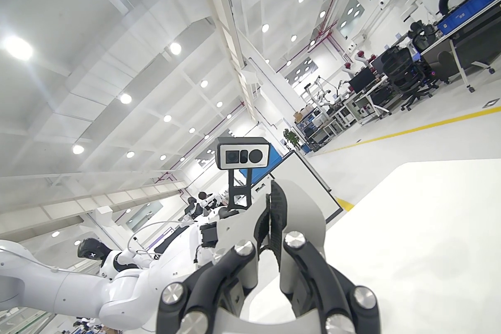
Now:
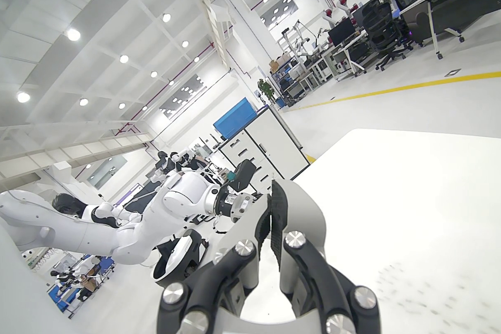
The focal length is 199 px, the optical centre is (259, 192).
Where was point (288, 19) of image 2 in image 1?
[309, 77]
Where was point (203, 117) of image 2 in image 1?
hidden
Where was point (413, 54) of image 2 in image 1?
[440, 92]
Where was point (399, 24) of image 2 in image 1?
[420, 66]
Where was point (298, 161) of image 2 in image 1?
[328, 204]
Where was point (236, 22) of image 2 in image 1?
[263, 83]
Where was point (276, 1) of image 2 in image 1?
[298, 63]
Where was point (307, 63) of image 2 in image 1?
[329, 111]
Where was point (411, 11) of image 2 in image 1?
[432, 51]
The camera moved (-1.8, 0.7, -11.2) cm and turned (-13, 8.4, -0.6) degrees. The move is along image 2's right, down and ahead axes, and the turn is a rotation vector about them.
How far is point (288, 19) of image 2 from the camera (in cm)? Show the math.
Same point in image 1: (309, 77)
Lens distortion: too large to triangulate
Depth ~ 556.3 cm
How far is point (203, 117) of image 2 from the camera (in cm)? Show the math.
Same point in image 1: hidden, so can't triangulate
Depth ~ 599.6 cm
